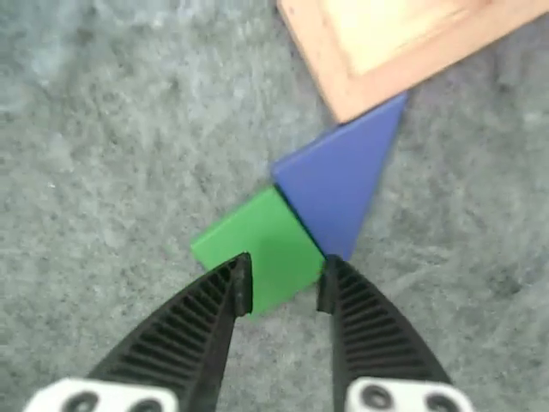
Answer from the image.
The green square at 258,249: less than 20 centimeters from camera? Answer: yes
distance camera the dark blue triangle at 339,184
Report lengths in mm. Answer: It's roughly 127 millimeters from the lens.
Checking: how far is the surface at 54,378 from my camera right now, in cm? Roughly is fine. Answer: I'd estimate 15 centimeters.
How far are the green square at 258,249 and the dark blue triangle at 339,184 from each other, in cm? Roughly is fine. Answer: Straight line: 3 centimeters.
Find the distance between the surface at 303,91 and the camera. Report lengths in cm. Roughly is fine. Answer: 13 centimeters.
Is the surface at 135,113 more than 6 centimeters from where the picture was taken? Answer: yes
